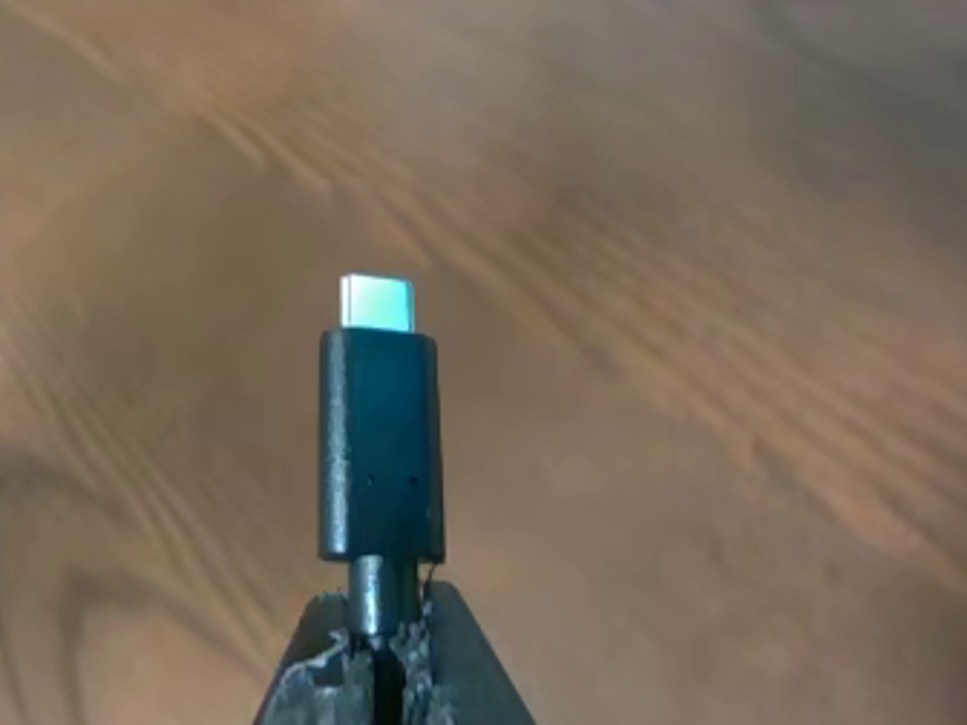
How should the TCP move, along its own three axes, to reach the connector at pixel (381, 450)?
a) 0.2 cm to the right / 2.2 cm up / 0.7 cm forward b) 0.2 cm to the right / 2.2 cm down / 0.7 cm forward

a

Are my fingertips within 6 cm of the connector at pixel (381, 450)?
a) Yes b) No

a

